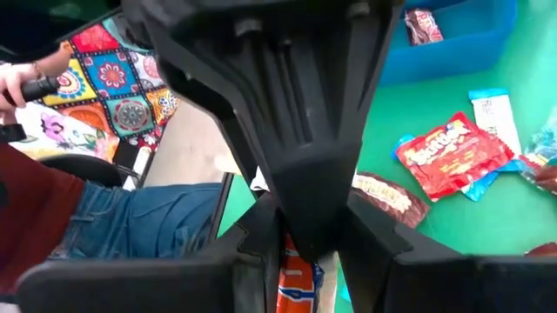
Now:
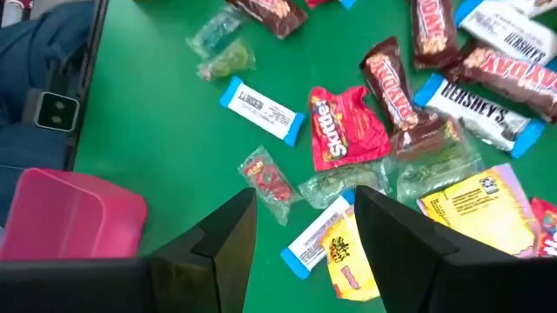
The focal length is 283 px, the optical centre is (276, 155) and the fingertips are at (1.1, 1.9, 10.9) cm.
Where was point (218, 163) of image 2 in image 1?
out of view
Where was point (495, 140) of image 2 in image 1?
out of view
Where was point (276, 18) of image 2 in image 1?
[398, 214]
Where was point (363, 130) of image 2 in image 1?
out of view
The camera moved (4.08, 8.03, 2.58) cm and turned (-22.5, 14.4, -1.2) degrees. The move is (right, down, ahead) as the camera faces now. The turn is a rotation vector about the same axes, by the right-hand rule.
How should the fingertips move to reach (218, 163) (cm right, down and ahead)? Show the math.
In image 1: out of view, so can't triangulate
Estimated depth ≈ 30.9 cm
Right of the camera = (x − centre x) × depth ÷ focal length = (218 − 276) × 30.9 ÷ 283 = -6.3 cm
Down from the camera = (y − centre y) × depth ÷ focal length = (163 − 155) × 30.9 ÷ 283 = 0.9 cm
From the fingertips = (right, down, depth) − fingertips = (-6.3, 0.9, 30.9) − (1.1, 1.9, 10.9) = (-7.4, -1.0, 20.0) cm
Would closing now pinch that exact spot? no
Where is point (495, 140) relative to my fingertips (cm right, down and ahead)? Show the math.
In image 1: out of view, so can't triangulate
Estimated depth ≈ 22.6 cm
Right of the camera ≈ 17.7 cm
Down from the camera ≈ -1.3 cm
From the fingertips = (right, down, depth) − fingertips = (17.7, -1.3, 22.6) − (1.1, 1.9, 10.9) = (16.6, -3.2, 11.7) cm
Would closing now pinch that exact spot? no
